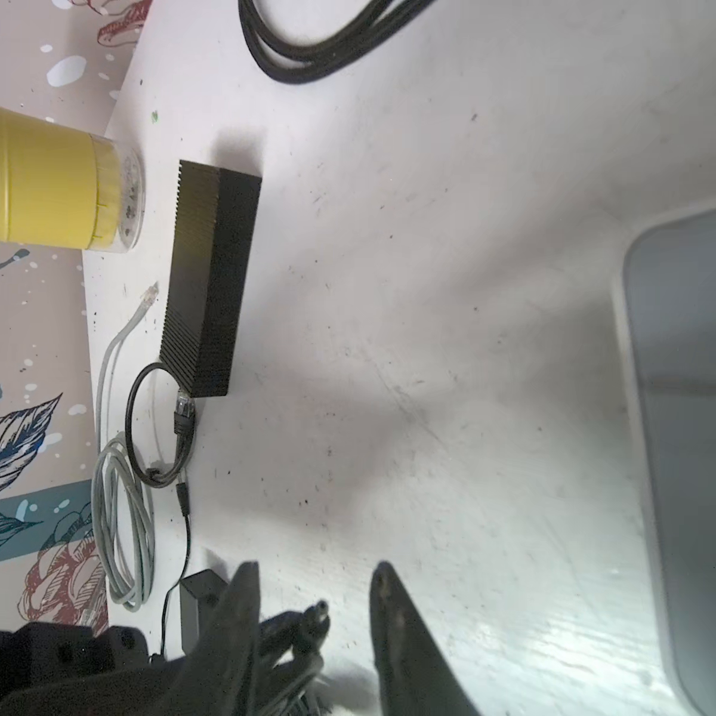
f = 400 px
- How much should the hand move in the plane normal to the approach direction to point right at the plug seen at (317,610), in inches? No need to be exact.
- right: 0 inches, then down: 1 inch
